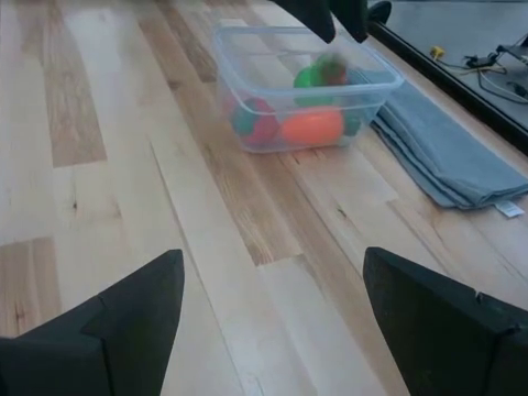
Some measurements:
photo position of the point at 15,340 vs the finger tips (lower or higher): Lower.
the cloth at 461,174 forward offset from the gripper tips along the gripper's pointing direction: 27.3 centimetres.
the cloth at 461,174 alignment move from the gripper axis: 22.6 centimetres right, 5.2 centimetres down.
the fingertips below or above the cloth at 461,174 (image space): Below.
